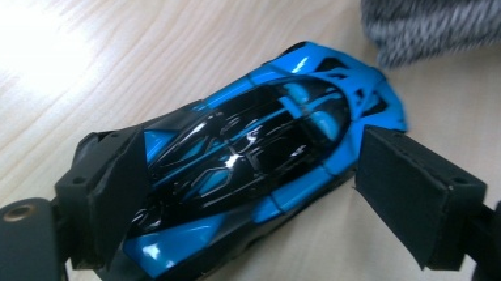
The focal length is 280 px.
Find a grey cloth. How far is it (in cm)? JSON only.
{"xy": [432, 5], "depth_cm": 12.0}
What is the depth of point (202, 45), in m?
0.181
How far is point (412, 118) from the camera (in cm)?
14.8
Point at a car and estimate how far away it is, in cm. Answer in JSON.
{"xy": [251, 150], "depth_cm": 10.6}
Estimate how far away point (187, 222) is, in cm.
10.1
